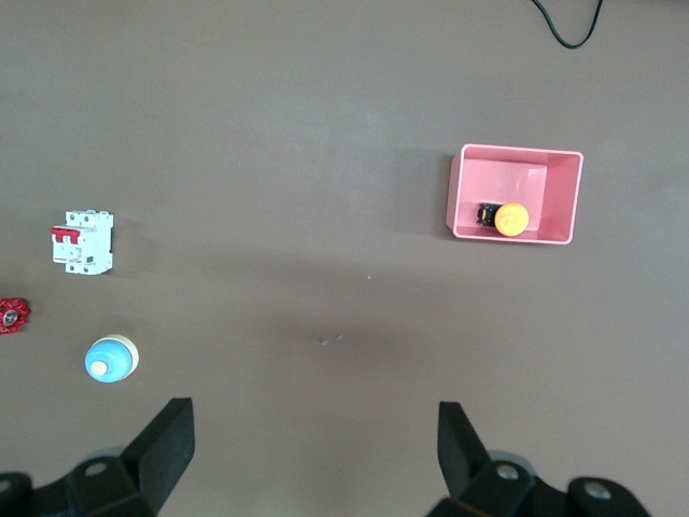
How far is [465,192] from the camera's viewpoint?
0.551 m

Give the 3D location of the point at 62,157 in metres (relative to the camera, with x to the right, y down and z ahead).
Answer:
(-0.371, -0.134, 0.538)

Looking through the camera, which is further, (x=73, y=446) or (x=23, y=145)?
(x=73, y=446)

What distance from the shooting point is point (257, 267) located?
0.564 m

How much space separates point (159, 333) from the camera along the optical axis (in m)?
0.577

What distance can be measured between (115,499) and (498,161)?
0.548m

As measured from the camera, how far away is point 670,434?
60.9cm

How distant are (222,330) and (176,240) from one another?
13.7cm

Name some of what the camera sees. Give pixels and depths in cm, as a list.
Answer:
- bin [568, 194]: 49.8 cm
- button [514, 220]: 47.7 cm

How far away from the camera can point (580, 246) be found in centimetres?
56.5

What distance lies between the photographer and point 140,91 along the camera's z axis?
527 mm

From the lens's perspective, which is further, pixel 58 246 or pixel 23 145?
pixel 23 145

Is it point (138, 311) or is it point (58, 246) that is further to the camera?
point (138, 311)

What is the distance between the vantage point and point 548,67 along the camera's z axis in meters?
0.528

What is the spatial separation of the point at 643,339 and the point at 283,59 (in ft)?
2.047

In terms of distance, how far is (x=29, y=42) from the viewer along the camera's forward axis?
516 millimetres

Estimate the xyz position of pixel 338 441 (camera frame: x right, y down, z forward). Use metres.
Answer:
(-0.013, 0.264, 0.605)

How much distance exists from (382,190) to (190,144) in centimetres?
25.7
